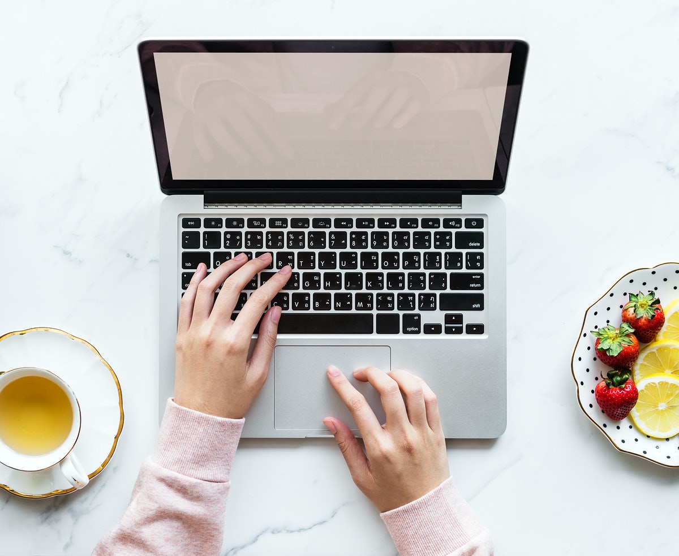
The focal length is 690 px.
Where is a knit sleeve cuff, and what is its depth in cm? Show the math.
Pixel: (197, 443)
Endpoints: (159, 433), (234, 453)
Size in pixels = √((234 - 159)² + (453 - 433)²) = 78 px
Actual size ≈ 6.7 cm
Distance from the camera = focal length · actual size / size in pixels = 690 · 6.7 / 78 = 59.3 cm
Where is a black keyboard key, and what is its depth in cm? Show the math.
Pixel: (326, 323)
Endpoints: (278, 323), (373, 323)
Size in pixels = 373 - 278 = 95 px
Actual size ≈ 8.5 cm
Distance from the camera = focal length · actual size / size in pixels = 690 · 8.5 / 95 = 61.7 cm
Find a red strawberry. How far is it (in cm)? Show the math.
Pixel: (617, 393)
Endpoints: (614, 419), (618, 369)
Size in pixels = √((618 - 614)² + (419 - 369)²) = 50 px
Actual size ≈ 4.6 cm
Distance from the camera = focal length · actual size / size in pixels = 690 · 4.6 / 50 = 63.5 cm
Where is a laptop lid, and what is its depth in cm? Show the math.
Pixel: (336, 109)
Endpoints: (149, 117), (516, 117)
Size in pixels = 516 - 149 = 367 px
Actual size ≈ 30.4 cm
Distance from the camera = focal length · actual size / size in pixels = 690 · 30.4 / 367 = 57.2 cm
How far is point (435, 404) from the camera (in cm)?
61.4
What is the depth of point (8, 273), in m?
0.66
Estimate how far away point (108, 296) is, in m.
0.66
